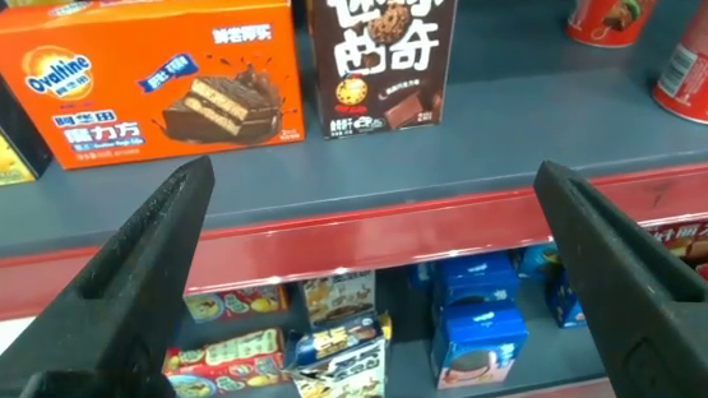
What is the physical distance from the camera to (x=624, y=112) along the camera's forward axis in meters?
0.341

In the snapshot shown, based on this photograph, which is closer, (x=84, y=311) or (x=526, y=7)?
(x=84, y=311)

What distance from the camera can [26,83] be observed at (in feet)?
0.854

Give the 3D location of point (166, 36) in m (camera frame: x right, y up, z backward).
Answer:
(-0.114, 0.099, -0.250)

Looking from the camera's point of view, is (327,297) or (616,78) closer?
(616,78)

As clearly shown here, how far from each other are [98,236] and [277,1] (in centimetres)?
19.1

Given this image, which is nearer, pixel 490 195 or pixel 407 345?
pixel 490 195

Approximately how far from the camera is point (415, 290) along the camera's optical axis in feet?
2.413

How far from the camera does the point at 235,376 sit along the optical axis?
23.69 inches

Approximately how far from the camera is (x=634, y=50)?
0.421 metres

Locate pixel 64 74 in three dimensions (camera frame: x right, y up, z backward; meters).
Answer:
(-0.184, 0.079, -0.259)

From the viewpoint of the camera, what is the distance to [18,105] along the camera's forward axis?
0.952ft

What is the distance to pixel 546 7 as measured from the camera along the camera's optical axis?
0.507 m

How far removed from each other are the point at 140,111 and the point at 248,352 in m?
0.405

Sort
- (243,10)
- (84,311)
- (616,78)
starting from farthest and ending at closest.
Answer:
(616,78) → (243,10) → (84,311)

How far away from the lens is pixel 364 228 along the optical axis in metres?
0.277

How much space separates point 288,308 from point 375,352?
0.218m

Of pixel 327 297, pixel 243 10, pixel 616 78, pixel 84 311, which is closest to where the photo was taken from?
pixel 84 311

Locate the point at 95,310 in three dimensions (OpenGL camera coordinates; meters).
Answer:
(-0.045, -0.020, -0.072)

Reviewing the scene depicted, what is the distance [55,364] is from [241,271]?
215 millimetres

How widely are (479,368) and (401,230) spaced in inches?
16.20

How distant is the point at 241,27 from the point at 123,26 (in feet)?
0.228

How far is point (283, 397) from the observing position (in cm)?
62.5
